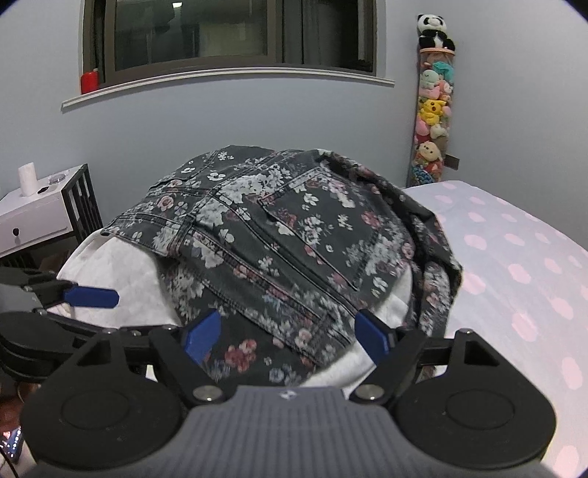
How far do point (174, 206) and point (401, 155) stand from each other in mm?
2027

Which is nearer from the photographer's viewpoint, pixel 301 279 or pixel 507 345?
pixel 301 279

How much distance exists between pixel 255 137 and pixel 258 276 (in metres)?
1.28

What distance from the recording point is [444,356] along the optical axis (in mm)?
79

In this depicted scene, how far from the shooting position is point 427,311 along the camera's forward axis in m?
0.30

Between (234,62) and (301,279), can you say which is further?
(234,62)

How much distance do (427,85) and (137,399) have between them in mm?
2142

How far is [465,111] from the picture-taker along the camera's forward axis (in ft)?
4.80

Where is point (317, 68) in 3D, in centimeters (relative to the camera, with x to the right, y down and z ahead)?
(17.3, -103.9, 135.3)

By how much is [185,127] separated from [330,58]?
1127mm

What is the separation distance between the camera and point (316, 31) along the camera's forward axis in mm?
1414

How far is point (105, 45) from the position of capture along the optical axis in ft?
2.70

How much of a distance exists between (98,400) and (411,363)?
3.24 inches

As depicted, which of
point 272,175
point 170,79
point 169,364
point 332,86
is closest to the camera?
point 169,364

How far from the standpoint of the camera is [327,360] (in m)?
0.24

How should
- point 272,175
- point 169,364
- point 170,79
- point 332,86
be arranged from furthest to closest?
point 332,86
point 170,79
point 272,175
point 169,364

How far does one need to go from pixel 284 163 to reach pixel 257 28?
147.6 centimetres

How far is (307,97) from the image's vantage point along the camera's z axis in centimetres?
137.4

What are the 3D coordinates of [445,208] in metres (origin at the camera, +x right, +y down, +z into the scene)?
(0.511, -0.124, 0.778)

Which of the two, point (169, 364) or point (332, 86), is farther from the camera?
point (332, 86)

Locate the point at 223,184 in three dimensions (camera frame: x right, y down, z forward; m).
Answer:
(-0.067, -0.065, 0.278)

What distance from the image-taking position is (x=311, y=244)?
266mm

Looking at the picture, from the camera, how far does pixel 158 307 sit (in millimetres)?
263
